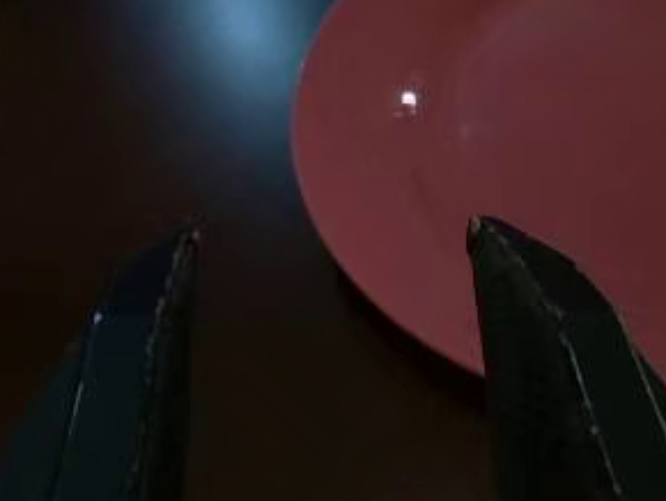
For the point at (400, 348) versus the point at (419, 166), closer to the camera is the point at (400, 348).
In camera coordinates, the point at (644, 446) has a depth of 76 millimetres.
The image puts the point at (559, 120) at a depth of 234 millimetres.
Of the point at (134, 428) and the point at (212, 187), the camera is closer to the point at (134, 428).
The scene depth at the point at (267, 276) is 225 millimetres.
distance from the point at (267, 276) to the point at (559, 120) is roughly 81 millimetres
